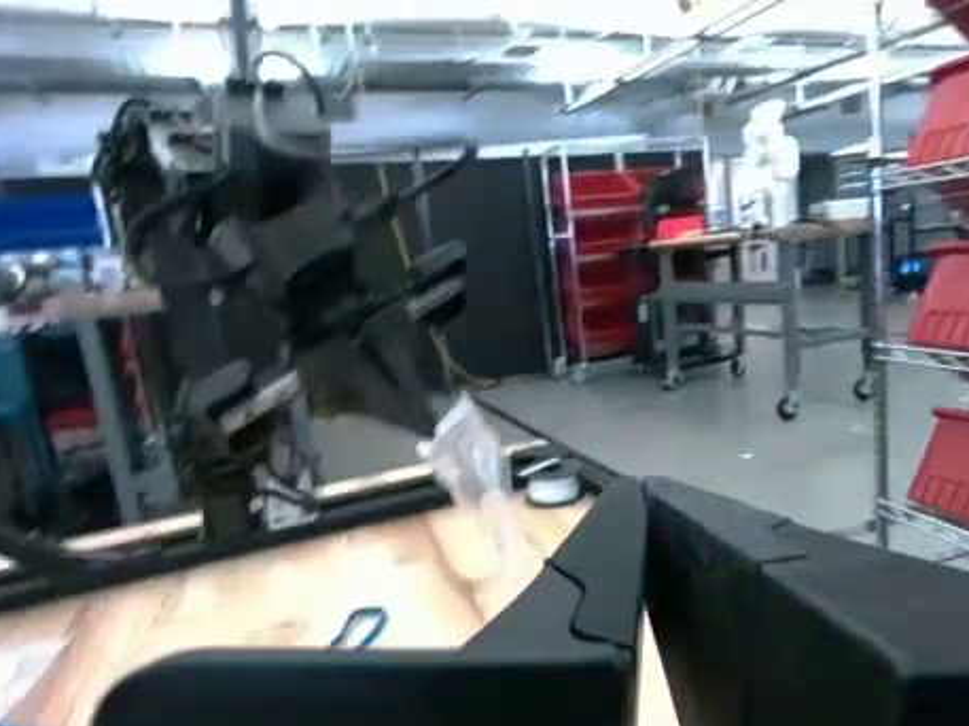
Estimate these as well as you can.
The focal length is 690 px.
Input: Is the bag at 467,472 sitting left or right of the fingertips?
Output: left
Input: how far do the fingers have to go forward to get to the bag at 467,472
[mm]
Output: 239
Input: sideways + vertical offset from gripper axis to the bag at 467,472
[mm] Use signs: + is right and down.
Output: [-68, 119]
